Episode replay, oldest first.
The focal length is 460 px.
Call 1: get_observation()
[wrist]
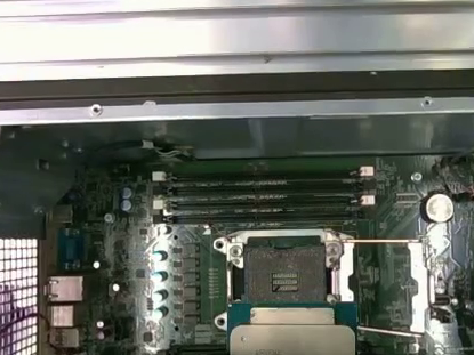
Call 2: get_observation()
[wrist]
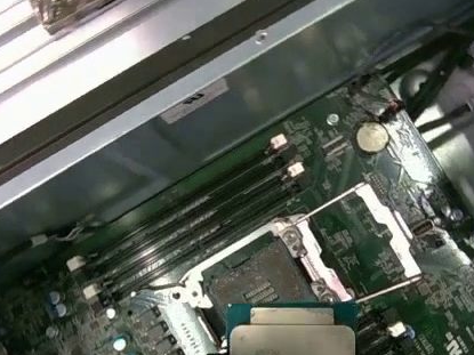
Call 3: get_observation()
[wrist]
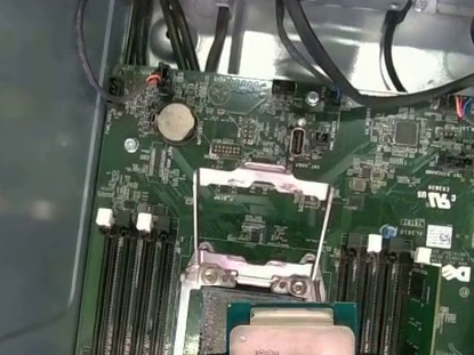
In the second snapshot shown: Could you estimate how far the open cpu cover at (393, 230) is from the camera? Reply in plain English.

The depth is 28.2 cm.

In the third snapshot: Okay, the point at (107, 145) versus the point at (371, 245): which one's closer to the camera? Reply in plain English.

Pretty sure it's the point at (371, 245).

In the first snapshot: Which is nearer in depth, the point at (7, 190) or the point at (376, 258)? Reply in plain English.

That would be the point at (7, 190).

